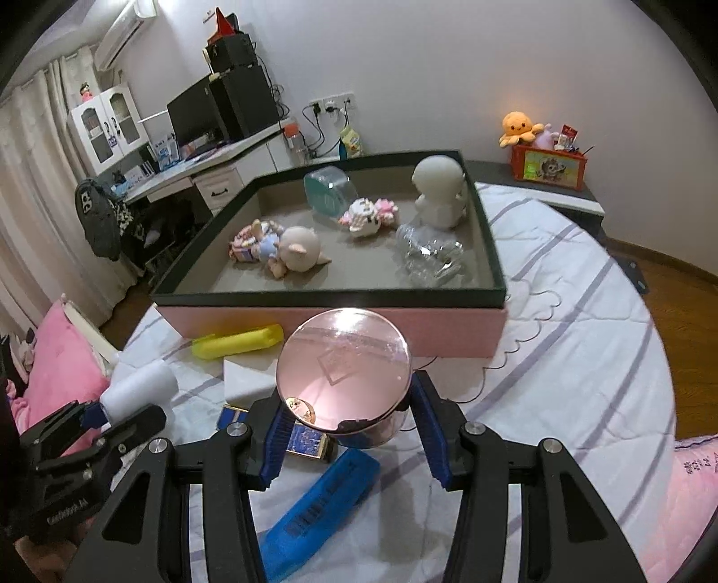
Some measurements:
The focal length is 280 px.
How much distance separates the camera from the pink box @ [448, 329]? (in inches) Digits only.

5.8

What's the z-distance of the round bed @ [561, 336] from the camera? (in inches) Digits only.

6.0

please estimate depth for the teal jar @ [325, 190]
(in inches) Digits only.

11.1

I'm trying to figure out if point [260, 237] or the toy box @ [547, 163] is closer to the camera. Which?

point [260, 237]

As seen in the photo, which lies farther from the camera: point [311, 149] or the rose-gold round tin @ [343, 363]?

point [311, 149]

